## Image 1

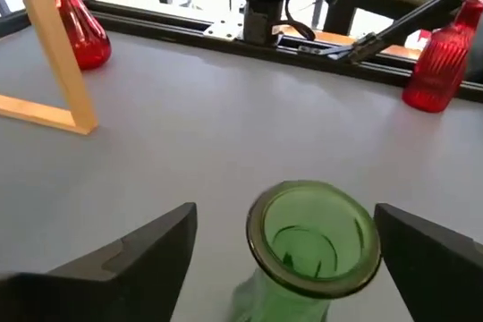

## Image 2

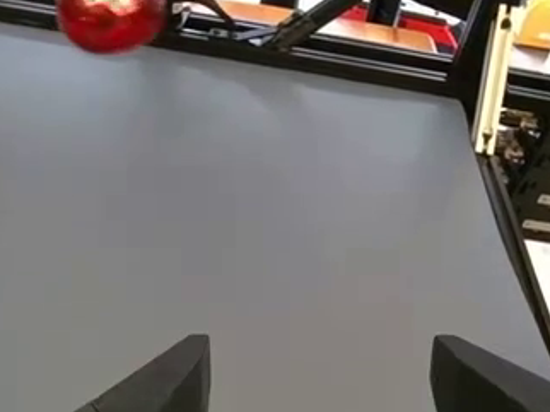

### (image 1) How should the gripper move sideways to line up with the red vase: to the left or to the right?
Right

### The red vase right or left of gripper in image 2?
Left

